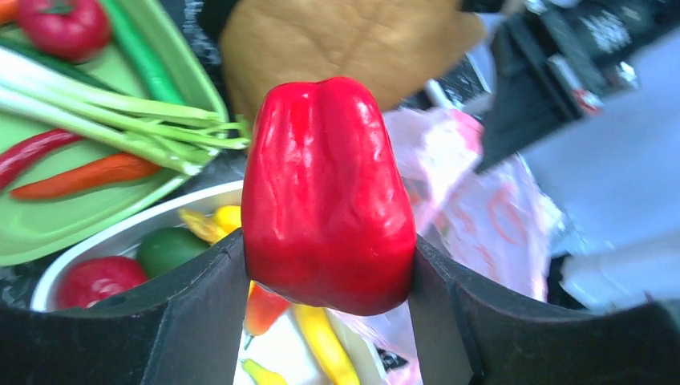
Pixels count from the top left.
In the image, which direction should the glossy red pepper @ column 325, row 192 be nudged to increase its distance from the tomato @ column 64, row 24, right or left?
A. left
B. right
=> B. right
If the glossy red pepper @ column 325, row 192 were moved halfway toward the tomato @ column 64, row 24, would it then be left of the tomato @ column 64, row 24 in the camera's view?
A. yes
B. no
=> B. no
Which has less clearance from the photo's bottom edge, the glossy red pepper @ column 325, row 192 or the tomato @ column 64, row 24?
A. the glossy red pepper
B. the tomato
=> A. the glossy red pepper
